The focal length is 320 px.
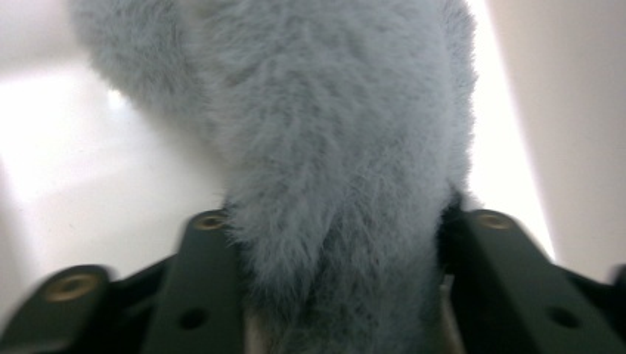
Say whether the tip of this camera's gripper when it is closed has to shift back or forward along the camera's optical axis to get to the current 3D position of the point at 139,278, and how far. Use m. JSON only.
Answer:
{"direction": "back", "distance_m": 0.045}

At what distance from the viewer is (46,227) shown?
109 millimetres

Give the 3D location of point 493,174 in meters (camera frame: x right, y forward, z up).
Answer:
(0.085, 0.151, 0.001)

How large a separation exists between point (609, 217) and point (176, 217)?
0.20 metres

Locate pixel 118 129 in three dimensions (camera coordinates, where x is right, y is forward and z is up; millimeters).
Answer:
(-70, 115, 17)

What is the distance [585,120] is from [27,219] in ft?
0.77

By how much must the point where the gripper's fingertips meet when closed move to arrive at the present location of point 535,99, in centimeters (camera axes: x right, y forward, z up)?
(9.8, 4.2, 4.0)

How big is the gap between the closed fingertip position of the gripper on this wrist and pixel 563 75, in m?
0.12

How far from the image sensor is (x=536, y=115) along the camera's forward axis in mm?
155

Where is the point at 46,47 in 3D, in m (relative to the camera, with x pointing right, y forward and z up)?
(-0.092, 0.110, 0.045)

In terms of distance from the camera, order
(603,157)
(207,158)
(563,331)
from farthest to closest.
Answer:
(603,157)
(207,158)
(563,331)

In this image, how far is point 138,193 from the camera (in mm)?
116

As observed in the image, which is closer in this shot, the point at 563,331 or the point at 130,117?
the point at 563,331

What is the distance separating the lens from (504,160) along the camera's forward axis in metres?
0.15

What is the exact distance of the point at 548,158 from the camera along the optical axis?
156 mm

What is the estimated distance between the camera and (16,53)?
108mm

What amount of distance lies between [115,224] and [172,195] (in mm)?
22

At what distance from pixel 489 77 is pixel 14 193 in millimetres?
200

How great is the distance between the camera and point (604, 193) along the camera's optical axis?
5.98 inches

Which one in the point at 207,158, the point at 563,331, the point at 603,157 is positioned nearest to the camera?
the point at 563,331

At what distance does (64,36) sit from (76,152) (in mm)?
41

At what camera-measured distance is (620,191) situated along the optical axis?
0.15 metres

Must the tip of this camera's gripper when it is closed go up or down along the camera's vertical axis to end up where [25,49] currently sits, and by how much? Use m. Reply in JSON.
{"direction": "up", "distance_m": 0.046}

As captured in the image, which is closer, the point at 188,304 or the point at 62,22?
the point at 188,304

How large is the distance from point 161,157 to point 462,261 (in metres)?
0.10

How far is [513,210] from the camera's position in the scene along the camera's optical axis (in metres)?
0.15
